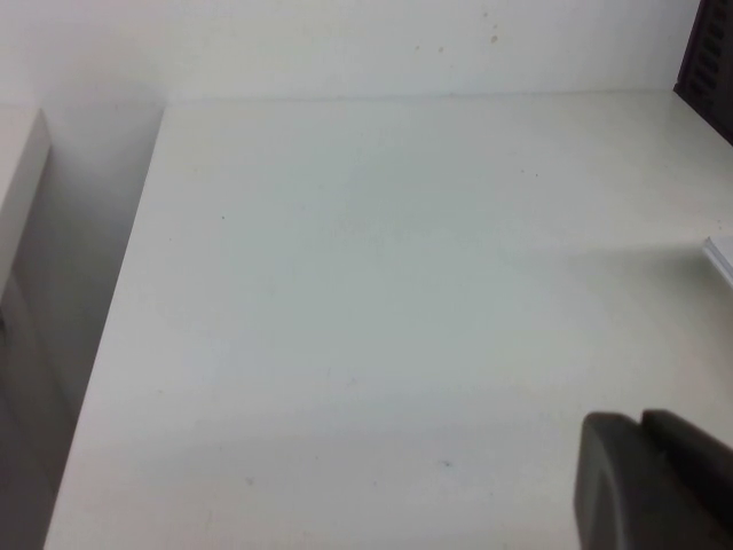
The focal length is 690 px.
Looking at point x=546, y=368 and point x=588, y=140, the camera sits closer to point x=546, y=368.
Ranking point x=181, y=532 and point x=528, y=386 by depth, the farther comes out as point x=528, y=386.
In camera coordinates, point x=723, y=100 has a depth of five hundred thirty-seven millimetres.
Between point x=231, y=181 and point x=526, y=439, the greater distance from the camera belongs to point x=231, y=181.
